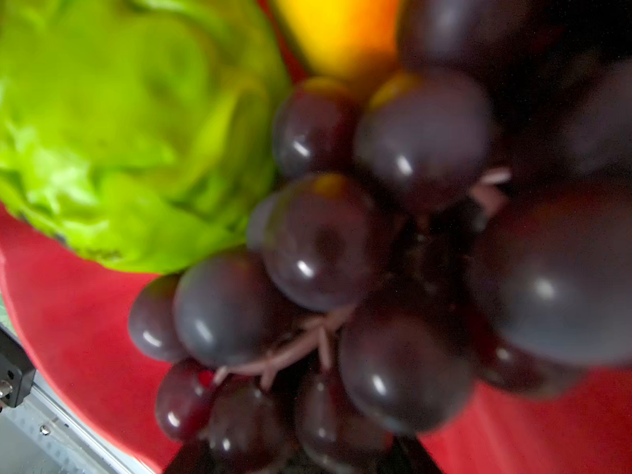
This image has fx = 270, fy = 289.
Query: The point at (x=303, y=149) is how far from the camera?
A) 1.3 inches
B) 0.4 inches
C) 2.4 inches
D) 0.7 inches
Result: C
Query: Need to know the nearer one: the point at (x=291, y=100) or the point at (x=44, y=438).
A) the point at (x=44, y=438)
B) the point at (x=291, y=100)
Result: B
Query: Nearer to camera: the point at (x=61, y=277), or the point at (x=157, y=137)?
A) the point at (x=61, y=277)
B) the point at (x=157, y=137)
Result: B
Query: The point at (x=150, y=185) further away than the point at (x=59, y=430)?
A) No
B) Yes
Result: A
